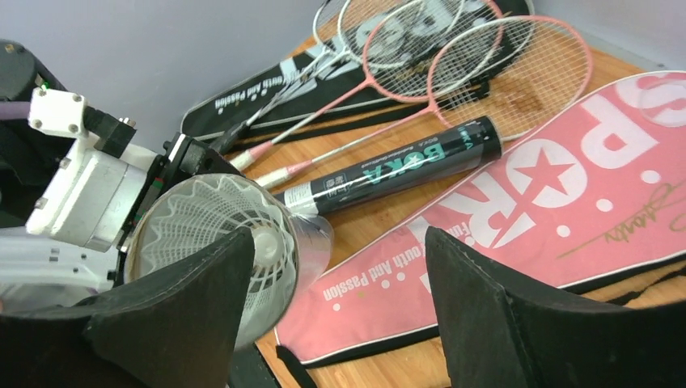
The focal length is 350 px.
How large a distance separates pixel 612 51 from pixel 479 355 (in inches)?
25.73

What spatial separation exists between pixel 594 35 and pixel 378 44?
1.169 feet

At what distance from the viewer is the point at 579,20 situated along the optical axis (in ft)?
1.86

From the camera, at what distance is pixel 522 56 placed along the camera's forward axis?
555mm

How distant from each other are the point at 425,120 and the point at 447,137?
0.353 ft

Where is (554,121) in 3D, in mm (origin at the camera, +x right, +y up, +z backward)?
(313, 102, -501)

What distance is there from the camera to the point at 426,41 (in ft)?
2.05

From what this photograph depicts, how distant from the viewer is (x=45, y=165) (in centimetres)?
22.1

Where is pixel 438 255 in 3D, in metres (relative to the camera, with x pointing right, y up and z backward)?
(0.036, -0.023, -0.126)

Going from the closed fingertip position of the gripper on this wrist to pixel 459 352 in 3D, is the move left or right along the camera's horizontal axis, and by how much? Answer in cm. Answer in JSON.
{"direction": "right", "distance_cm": 4.2}

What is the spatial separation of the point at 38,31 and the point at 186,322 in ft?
2.10

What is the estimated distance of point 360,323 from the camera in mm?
478

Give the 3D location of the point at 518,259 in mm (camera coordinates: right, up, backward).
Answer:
(234, -88, -450)

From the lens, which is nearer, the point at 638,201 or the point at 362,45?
the point at 638,201

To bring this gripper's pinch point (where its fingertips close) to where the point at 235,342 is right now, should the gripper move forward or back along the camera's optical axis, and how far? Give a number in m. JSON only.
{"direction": "back", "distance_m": 0.025}

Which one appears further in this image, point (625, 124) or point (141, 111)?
point (141, 111)

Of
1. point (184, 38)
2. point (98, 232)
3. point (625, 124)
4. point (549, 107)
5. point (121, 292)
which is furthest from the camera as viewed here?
point (184, 38)

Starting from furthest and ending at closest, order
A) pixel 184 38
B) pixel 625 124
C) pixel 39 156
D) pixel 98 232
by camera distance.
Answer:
1. pixel 184 38
2. pixel 625 124
3. pixel 39 156
4. pixel 98 232

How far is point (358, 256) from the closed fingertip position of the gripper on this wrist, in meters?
0.37

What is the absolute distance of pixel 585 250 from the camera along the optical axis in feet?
1.42

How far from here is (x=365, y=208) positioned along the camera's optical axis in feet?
1.81

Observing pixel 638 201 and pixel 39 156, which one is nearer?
pixel 39 156

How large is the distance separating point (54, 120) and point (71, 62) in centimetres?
53.5

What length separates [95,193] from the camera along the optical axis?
0.513 feet

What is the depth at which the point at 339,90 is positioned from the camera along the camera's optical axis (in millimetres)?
643

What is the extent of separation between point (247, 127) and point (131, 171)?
0.52 m

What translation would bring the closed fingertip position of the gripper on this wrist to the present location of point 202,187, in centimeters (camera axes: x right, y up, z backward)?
(-4.7, 2.0, 1.6)
